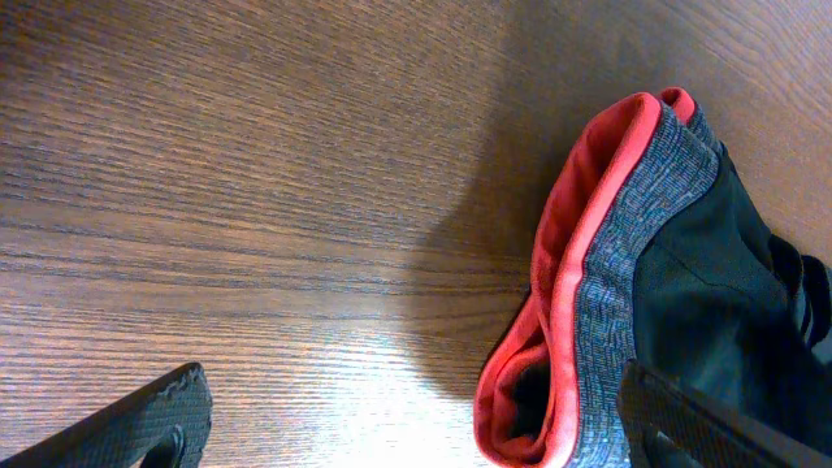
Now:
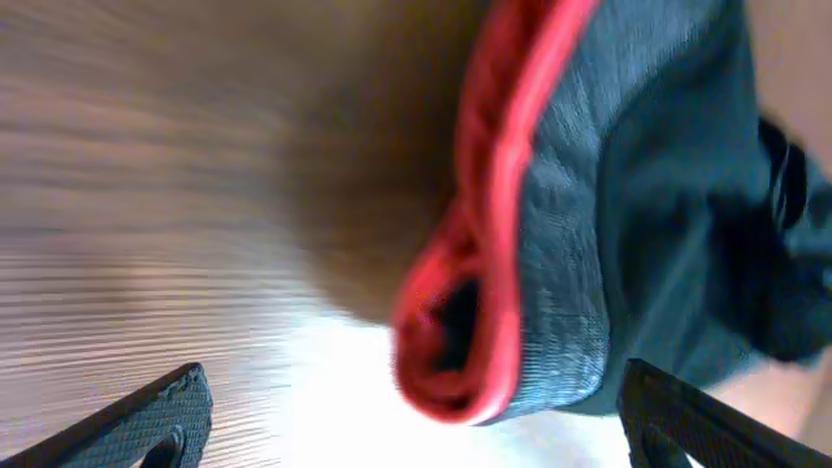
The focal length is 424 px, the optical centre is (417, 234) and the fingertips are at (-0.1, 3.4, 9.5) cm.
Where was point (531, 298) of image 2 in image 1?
[586, 381]
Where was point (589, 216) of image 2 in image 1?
[628, 322]
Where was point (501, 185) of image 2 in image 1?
[561, 298]
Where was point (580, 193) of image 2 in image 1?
[620, 305]
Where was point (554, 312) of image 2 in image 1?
[604, 393]
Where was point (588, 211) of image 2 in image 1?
[627, 318]
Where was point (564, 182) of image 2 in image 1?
[608, 297]
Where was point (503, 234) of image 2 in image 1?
[563, 332]
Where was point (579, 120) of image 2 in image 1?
[617, 254]
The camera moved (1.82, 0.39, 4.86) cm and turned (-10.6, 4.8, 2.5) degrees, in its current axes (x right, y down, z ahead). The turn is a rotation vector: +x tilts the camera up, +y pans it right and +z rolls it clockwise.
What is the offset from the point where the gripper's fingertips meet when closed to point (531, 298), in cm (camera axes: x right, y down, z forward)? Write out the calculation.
Match in image 1: (586, 381)
Lens distortion: small
With the camera's turn undone = (586, 381) rotated by (10.6, -4.8, -2.5) degrees = (544, 289)
Parallax in x = 544 - 531 = 13 px
Pixels from centre = 544 - 417 = 127 px
Depth = (focal length * move right - pixels from centre * move ahead) / parallax = (424 * 1.82 - 127 * 4.86) / 13 = (771.68 - 617.22) / 13 = 154.46 / 13 = 11.9 cm
Right of the camera = (x - centre x) * depth / focal length = (531 - 417) * 11.9 / 424 = 3.2 cm
Down from the camera = (y - centre y) * depth / focal length = (298 - 234) * 11.9 / 424 = 1.8 cm
Offset = (right, down, depth) - fingertips = (3.2, 1.8, 11.9) - (-0.1, 3.4, 9.5) = (3.3, -1.6, 2.4) cm
Is that point where the fingertips would close? no
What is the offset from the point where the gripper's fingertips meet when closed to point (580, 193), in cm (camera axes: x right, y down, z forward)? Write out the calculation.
Match in image 1: (620, 305)
Lens distortion: small, but there's too little parallax to triangulate reliably
Depth by eye ≈ 12.1 cm
Right of the camera = (x - centre x) * depth / focal length = (580 - 417) * 12.1 / 424 = 4.7 cm
Down from the camera = (y - centre y) * depth / focal length = (193 - 234) * 12.1 / 424 = -1.2 cm
Offset = (right, down, depth) - fingertips = (4.7, -1.2, 12.1) - (-0.1, 3.4, 9.5) = (4.8, -4.6, 2.6) cm
Is that point where the fingertips would close? no
